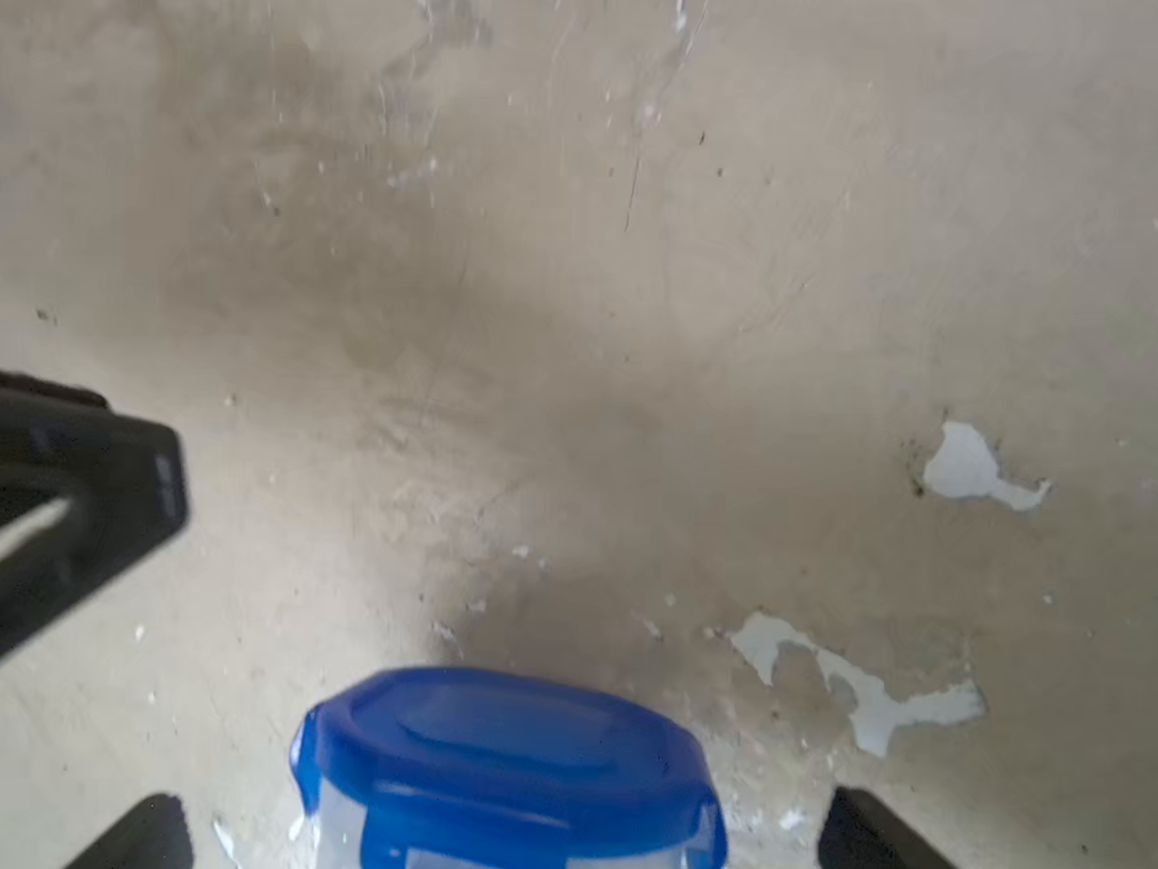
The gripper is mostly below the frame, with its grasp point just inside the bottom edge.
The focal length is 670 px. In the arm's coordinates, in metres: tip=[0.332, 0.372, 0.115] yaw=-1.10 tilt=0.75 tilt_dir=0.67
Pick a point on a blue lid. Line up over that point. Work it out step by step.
Blue lid: at (507, 772)
Where the gripper would land: (517, 811)
Gap right in the picture ≈ -0.004 m
Gap up in the picture ≈ 0.004 m
Picture right, in the arm's axes = (cos(yaw), sin(yaw)) = (cos(-1.10), sin(-1.10)) = (0.454, -0.891)
Picture up, in the arm's axes = (-sin(yaw), cos(yaw)) = (0.891, 0.454)
Move = gap right · picture right + gap up · picture up = -0.004 · (0.454, -0.891) + 0.004 · (0.891, 0.454) = (0.002, 0.005) m
Target = tip + move = (0.332, 0.372) + (0.002, 0.005) = (0.334, 0.377) m
Distance to move = √(0.002² + 0.005²) = 0.005 m
Already lined up (within 0.02 m)? 0.005 < 0.02, so yes
